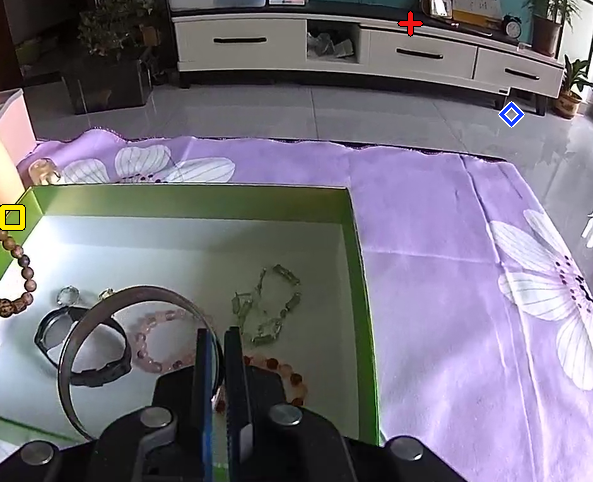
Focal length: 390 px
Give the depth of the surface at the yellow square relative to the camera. 25.6 centimetres.
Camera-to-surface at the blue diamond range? 180.3 centimetres.
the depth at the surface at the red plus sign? 151.1 centimetres.
